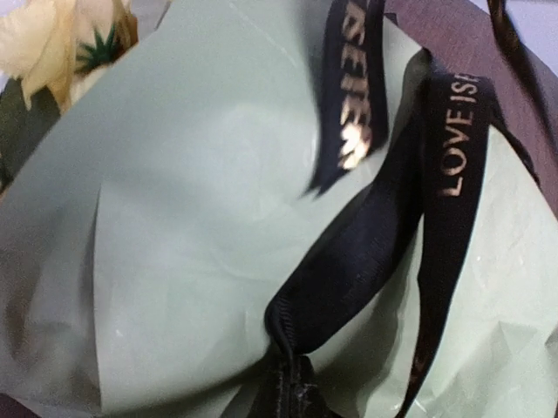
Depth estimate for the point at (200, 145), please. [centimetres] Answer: 6.6 cm
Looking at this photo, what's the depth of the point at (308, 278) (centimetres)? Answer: 8.4 cm
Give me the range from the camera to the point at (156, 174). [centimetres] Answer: 6.2 cm
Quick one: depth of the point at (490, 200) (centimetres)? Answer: 12.0 cm
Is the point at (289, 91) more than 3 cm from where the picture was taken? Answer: Yes
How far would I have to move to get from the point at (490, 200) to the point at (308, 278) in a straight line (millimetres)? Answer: 103 mm
